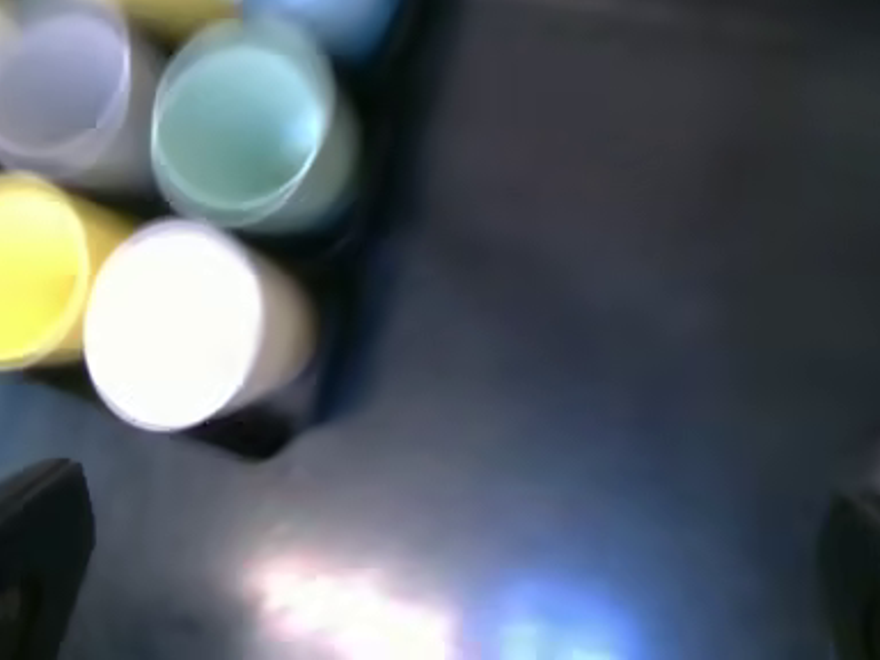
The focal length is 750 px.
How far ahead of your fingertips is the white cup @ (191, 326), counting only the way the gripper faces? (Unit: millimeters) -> Approximately 162 millimeters
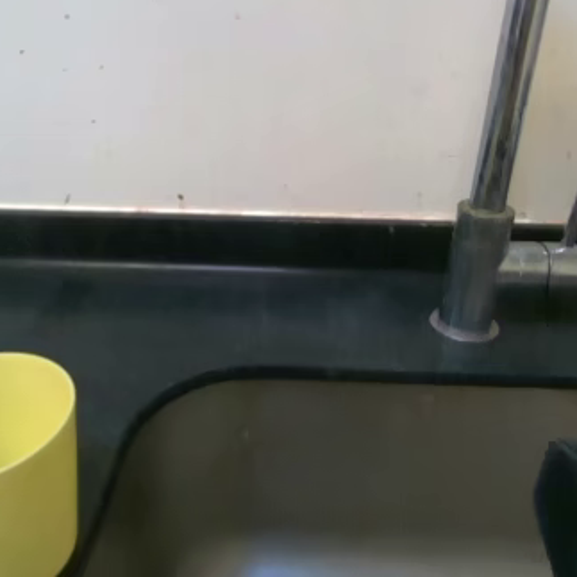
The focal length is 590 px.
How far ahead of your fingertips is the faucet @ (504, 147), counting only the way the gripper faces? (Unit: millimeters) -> Approximately 283 millimeters
